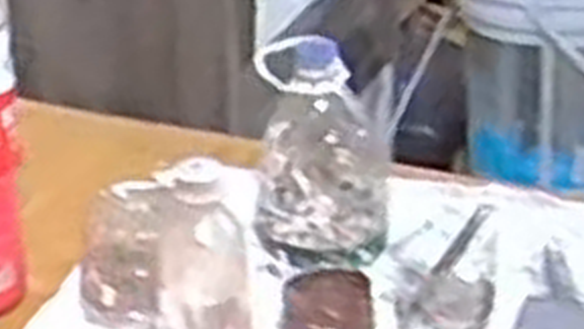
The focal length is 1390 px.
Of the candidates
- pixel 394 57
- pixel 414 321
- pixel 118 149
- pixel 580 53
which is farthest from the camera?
pixel 394 57

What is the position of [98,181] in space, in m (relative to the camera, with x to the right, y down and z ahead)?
(-0.184, 0.016, 1.326)

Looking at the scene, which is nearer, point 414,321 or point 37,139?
point 414,321

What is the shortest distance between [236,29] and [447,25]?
0.926 meters

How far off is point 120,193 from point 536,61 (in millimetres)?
1031

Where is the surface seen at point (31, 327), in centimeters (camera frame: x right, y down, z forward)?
(-18.4, 11.5, 98.9)

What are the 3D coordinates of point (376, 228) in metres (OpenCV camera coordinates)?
(0.063, 0.048, 1.039)

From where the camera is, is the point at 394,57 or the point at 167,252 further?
the point at 394,57

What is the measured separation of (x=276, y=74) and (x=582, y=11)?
3.050 feet

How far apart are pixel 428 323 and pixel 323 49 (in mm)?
220

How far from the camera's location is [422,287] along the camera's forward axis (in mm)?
950

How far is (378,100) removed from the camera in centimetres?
235.4

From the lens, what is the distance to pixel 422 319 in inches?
37.72

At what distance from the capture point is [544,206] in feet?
3.605

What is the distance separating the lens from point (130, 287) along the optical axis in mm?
966

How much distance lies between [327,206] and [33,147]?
0.405 meters

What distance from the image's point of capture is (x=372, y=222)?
3.411 feet

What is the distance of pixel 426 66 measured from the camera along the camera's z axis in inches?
94.91

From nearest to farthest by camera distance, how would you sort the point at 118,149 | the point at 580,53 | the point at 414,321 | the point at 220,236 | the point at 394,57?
the point at 220,236
the point at 414,321
the point at 118,149
the point at 580,53
the point at 394,57

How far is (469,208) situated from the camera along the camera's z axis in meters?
1.089

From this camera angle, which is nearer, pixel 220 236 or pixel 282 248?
pixel 220 236

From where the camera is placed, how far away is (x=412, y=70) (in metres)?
2.389

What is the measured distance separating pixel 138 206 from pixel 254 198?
90mm
